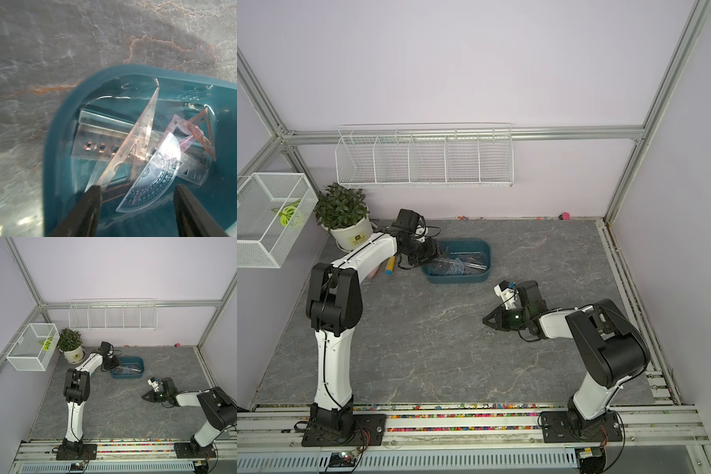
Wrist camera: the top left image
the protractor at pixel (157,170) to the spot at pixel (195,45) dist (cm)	17
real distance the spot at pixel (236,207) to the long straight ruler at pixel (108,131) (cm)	20
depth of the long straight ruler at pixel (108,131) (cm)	14
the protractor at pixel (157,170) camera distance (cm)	16
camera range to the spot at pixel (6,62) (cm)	11
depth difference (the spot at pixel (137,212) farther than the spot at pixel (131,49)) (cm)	2
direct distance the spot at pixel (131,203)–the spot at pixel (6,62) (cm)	17
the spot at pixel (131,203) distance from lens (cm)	16
